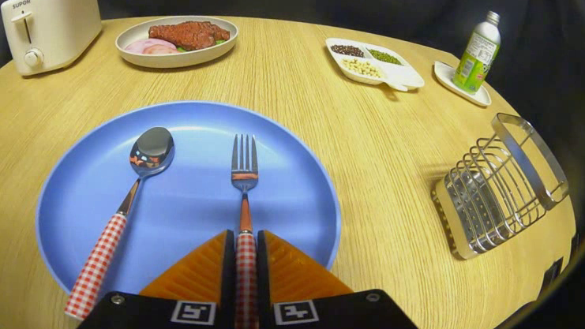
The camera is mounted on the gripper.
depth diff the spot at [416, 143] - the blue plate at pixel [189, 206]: 10.7 centimetres
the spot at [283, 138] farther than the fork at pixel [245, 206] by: 4.0 centimetres
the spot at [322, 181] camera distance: 18.4 centimetres
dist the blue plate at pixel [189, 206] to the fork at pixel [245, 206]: 4.1 centimetres
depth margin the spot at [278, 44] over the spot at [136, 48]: 11.1 centimetres
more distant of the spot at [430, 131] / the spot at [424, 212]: The spot at [430, 131]
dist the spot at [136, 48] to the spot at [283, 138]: 29.2 centimetres
